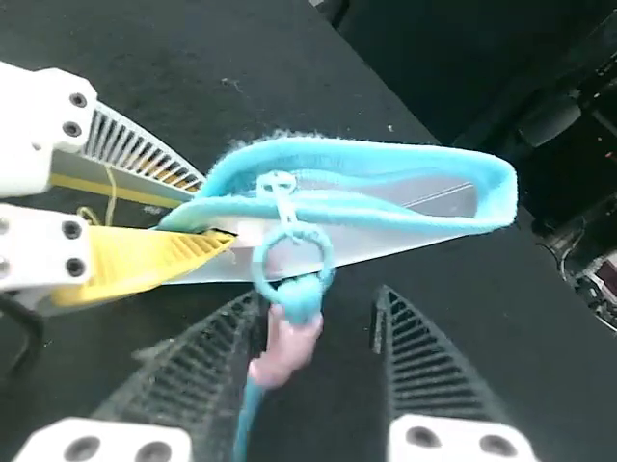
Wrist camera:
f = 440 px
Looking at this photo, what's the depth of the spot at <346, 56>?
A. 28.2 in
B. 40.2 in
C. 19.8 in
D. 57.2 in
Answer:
C
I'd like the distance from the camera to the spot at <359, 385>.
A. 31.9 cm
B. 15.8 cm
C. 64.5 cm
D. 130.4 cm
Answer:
A
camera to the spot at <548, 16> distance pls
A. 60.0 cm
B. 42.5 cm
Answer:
A
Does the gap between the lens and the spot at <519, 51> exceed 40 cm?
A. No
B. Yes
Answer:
B
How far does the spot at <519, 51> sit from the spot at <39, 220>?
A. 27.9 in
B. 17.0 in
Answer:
A
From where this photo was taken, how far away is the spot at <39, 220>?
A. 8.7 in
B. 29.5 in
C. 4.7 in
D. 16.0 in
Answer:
C
